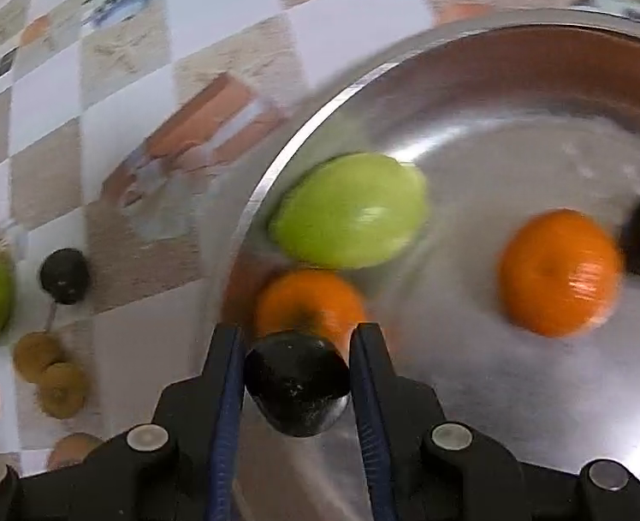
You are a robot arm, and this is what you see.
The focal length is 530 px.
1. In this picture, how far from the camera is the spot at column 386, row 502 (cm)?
7.6 centimetres
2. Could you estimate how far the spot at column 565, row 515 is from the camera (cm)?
7.0 centimetres
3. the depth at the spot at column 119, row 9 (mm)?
290 millimetres
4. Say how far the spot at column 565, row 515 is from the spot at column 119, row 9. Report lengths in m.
0.340 metres
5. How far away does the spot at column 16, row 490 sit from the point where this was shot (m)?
0.067 metres
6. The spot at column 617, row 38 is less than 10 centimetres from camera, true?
no
